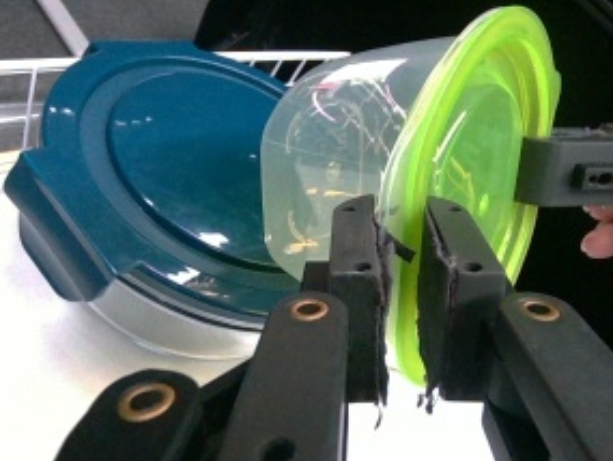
Q: Checking: how far is the dark blue lid located at (164, 166) from my camera right now in metres? Just the number.
A: 0.178
Q: Quick one: pixel (220, 175) or pixel (474, 356), which is farther out from the camera?
A: pixel (220, 175)
Q: What distance is pixel (100, 220) from the camera at in metres? Just the number.
A: 0.151
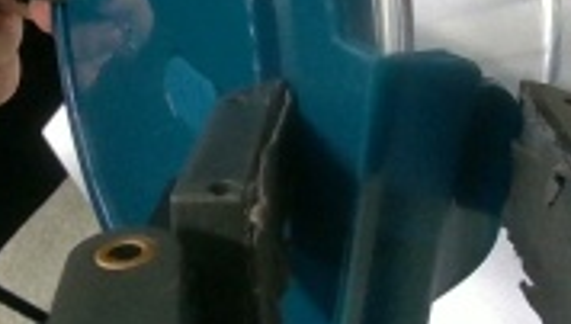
Q: Checking: how far is pixel (386, 88) from my camera right now in metres? Just the number.
A: 0.085
Q: What distance is pixel (437, 229) from the camera at in metres? Just the number.
A: 0.096
